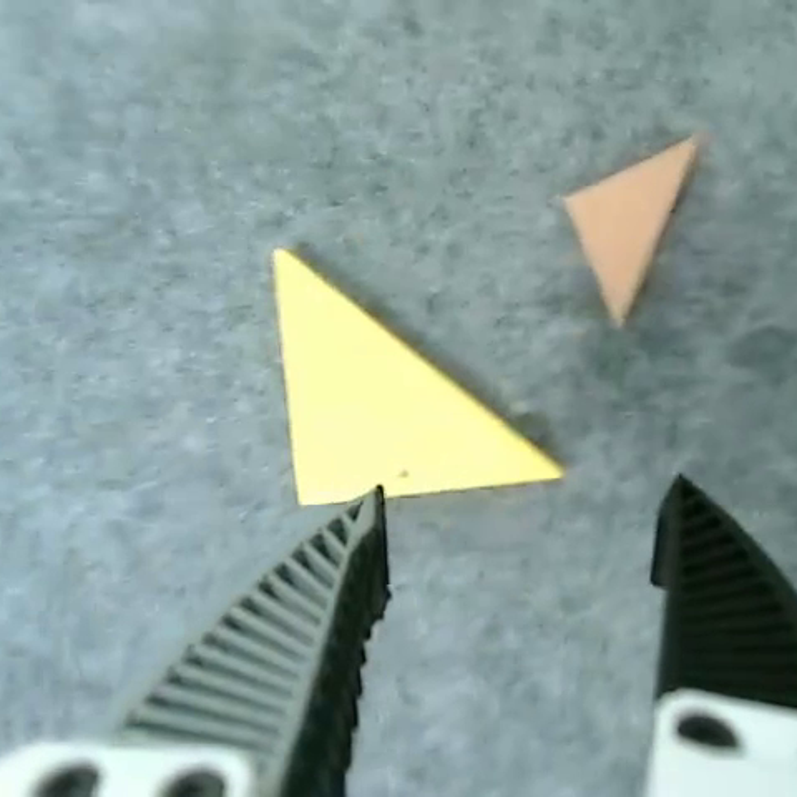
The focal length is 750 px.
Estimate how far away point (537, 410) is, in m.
0.187
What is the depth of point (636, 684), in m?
0.191
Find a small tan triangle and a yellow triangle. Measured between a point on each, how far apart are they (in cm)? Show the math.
Small tan triangle: at (630, 216), depth ≈ 17.7 cm
Yellow triangle: at (376, 407), depth ≈ 19.1 cm
Gap in the image plane ≈ 7.6 cm
Depth gap = 19.1 - 17.7 = 1.4 cm
Total distance = √(gap in the image plane² + depth gap²) = √(7.6² + 1.4²) = 7.7 cm
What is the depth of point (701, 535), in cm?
10.8
